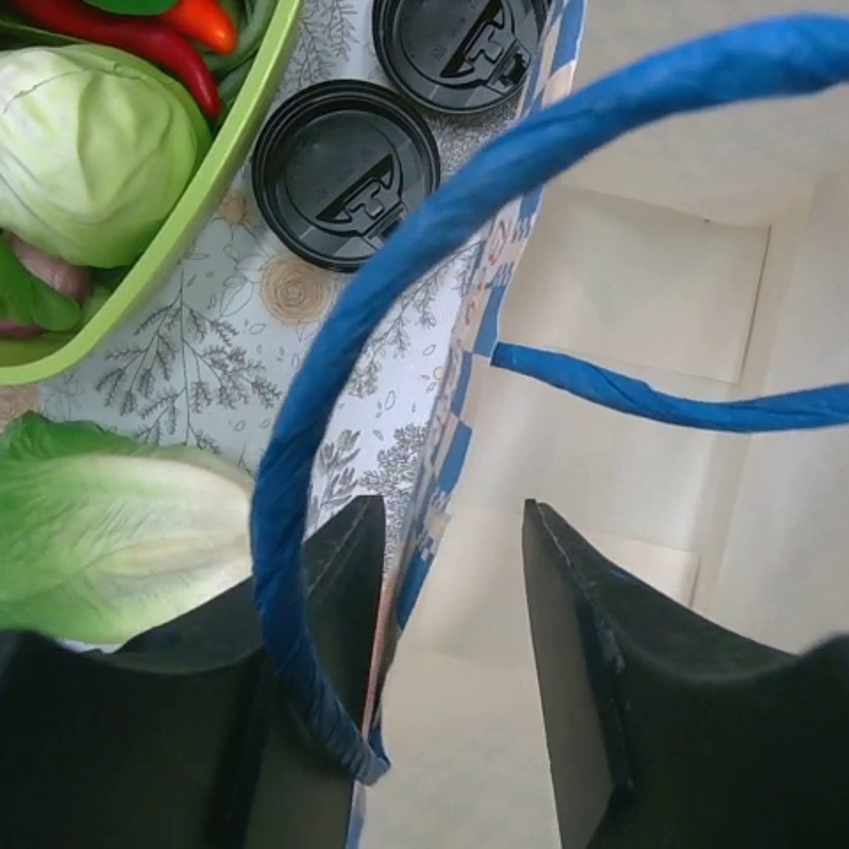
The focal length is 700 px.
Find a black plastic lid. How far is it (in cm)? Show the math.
Location: (344, 158)
Opposite edges: (277, 234), (400, 101)
Apparent size = √((400 − 277)² + (234 − 101)²) = 181 px
Actual size ≈ 9.1 cm
Depth = focal length × actual size ÷ apparent size = 700 × 9.1 ÷ 181 = 35.2 cm
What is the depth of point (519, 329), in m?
0.385
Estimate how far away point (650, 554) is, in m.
0.404
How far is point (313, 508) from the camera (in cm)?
40.4
